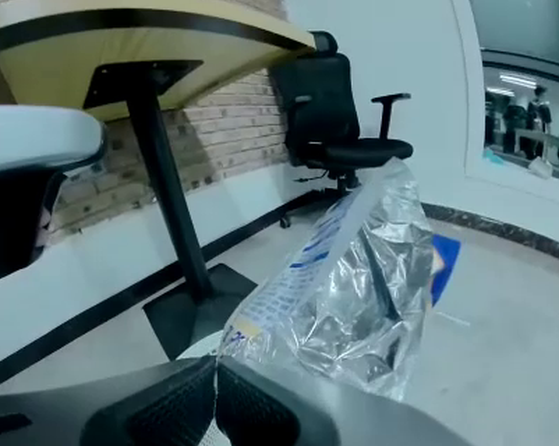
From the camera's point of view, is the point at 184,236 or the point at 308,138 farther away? point at 308,138
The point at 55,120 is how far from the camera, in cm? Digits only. 5.3
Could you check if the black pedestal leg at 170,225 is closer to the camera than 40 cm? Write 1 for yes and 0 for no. 0
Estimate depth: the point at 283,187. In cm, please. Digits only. 139.4
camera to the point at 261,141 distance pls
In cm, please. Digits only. 121.3
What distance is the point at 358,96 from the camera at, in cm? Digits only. 128.8
